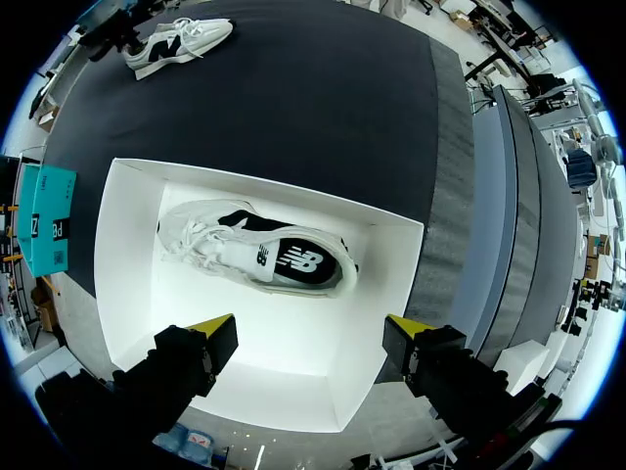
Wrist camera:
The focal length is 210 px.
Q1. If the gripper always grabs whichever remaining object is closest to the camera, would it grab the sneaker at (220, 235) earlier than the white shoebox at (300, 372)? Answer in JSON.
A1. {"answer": "yes"}

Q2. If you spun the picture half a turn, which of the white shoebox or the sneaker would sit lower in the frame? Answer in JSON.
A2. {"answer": "the sneaker"}

